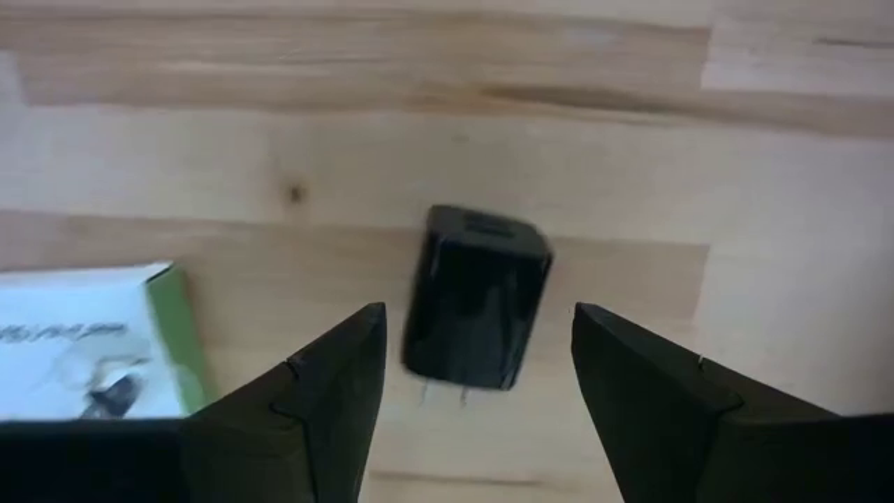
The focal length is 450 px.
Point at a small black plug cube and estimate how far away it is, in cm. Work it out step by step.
Pixel: (477, 315)
Edge pixels: (459, 384), (495, 213)
Size in pixels = √((495 − 459)² + (384 − 213)²) = 175 px
Actual size ≈ 4.8 cm
Distance from the camera = focal length × actual size ÷ size in pixels = 450 × 4.8 ÷ 175 = 12.3 cm
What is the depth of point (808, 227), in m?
0.128
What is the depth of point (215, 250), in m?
0.139
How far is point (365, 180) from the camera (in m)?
0.131
